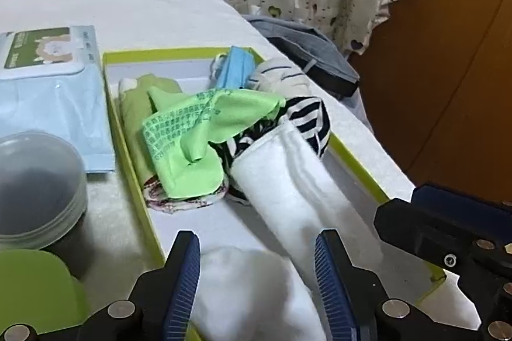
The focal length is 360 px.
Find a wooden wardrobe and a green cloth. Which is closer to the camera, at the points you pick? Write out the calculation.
Wooden wardrobe: pixel (494, 80), depth: about 75.1 cm
Green cloth: pixel (179, 136), depth: about 20.8 cm
Compare the depths: 20.8 < 75.1
Closer: green cloth
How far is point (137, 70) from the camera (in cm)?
30.1
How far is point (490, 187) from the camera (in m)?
0.799
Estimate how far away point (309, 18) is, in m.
0.947
